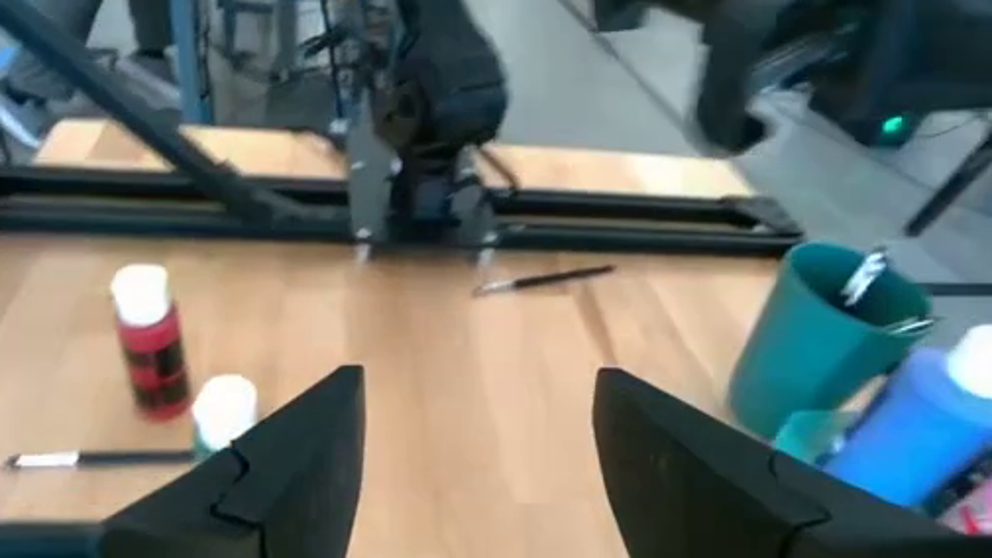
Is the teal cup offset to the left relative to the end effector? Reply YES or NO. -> NO
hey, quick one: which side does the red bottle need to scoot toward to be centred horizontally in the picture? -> right
